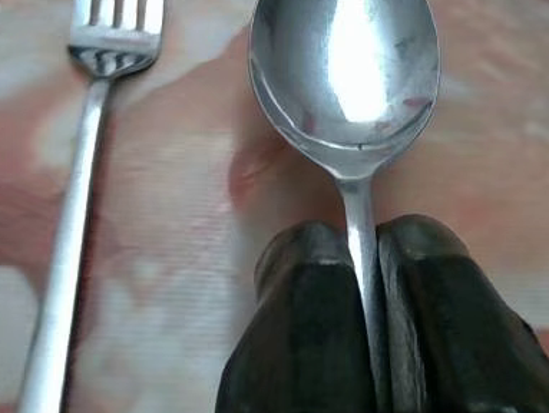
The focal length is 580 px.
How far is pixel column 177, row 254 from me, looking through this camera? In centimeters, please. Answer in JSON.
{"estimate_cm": 12.5}
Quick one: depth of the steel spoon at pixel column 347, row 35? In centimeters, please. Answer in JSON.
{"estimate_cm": 12.4}
